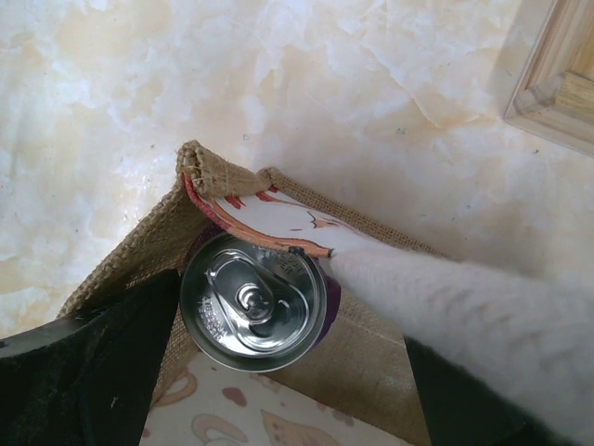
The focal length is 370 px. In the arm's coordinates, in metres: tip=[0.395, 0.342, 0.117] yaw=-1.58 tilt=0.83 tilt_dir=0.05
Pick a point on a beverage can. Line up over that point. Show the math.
Beverage can: at (252, 302)
Going straight down, the gripper lands at: (287, 275)
Error right in the picture ≈ -0.012 m
Error up in the picture ≈ -0.008 m
Picture right, in the arm's axes = (cos(yaw), sin(yaw)) = (cos(-1.58), sin(-1.58)) = (-0.009, -1.000)
Picture up, in the arm's axes = (-sin(yaw), cos(yaw)) = (1.000, -0.009)
Move = error right × picture right + error up × picture up = -0.012 × (-0.009, -1.000) + (-0.008) × (1.000, -0.009) = (-0.008, 0.012) m
Target = tip + move = (0.395, 0.342) + (-0.008, 0.012) = (0.387, 0.354) m
Distance to move = √((-0.008)² + 0.012²) = 0.014 m
Lined up to begin with (within 0.02 m)? 0.014 < 0.02, so yes
